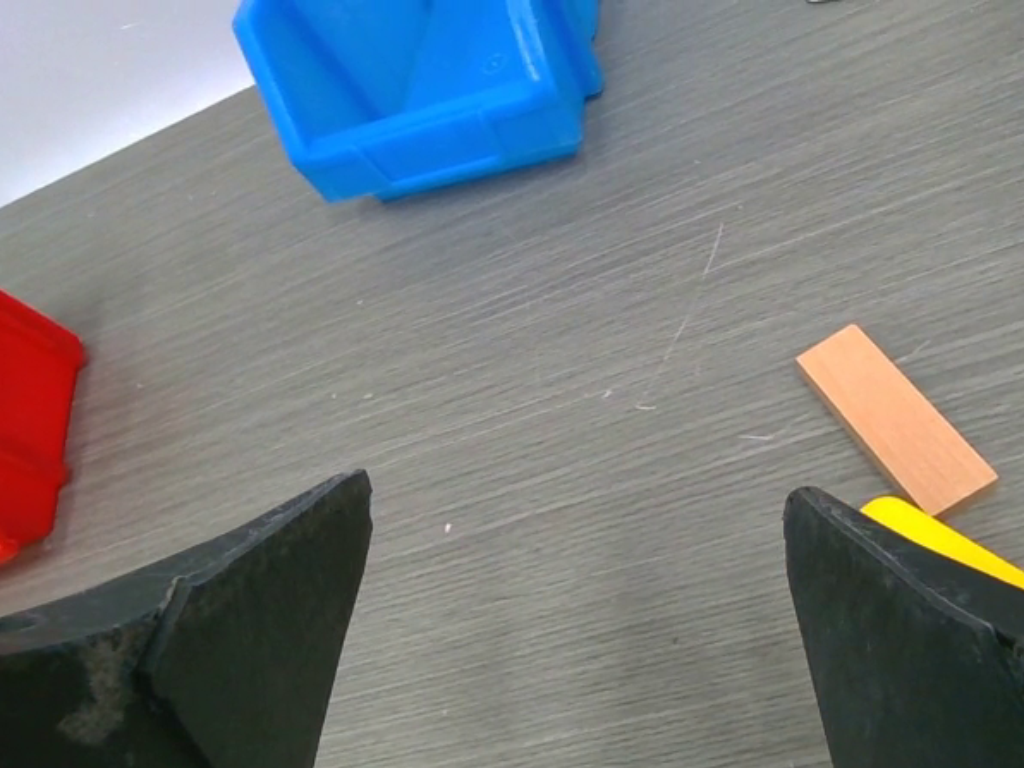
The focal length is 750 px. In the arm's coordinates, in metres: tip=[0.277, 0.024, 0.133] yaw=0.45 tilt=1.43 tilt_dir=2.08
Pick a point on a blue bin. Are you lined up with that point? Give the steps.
Blue bin: at (475, 110)
Going straight down, the gripper lands at: (720, 644)
Offset right in the image ≈ -0.080 m
Offset up in the image ≈ 0.240 m
Image right, in the arm's axes = (cos(yaw), sin(yaw)) = (cos(0.45), sin(0.45)) = (0.900, 0.435)
Image up, in the arm's axes = (-sin(yaw), cos(yaw)) = (-0.435, 0.900)
Move = offset right × image right + offset up × image up = -0.080 × (0.900, 0.435) + 0.240 × (-0.435, 0.900) = (-0.176, 0.181) m
Target = tip + move = (0.277, 0.024) + (-0.176, 0.181) = (0.101, 0.205) m
Length of the move = √((-0.176)² + 0.181²) = 0.252 m
Lined up (within 0.02 m)? 0.252 ≥ 0.02, so no
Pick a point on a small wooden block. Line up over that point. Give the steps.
Small wooden block: at (909, 438)
Going straight down, the gripper lands at: (720, 644)
Offset right in the image ≈ 0.073 m
Offset up in the image ≈ 0.056 m
Image right, in the arm's axes = (cos(yaw), sin(yaw)) = (cos(0.45), sin(0.45)) = (0.900, 0.435)
Image up, in the arm's axes = (-sin(yaw), cos(yaw)) = (-0.435, 0.900)
Move = offset right × image right + offset up × image up = 0.073 × (0.900, 0.435) + 0.056 × (-0.435, 0.900) = (0.041, 0.082) m
Target = tip + move = (0.277, 0.024) + (0.041, 0.082) = (0.318, 0.106) m
Length of the move = √(0.041² + 0.082²) = 0.092 m
Lined up before moving (within 0.02 m)? 0.092 ≥ 0.02, so no
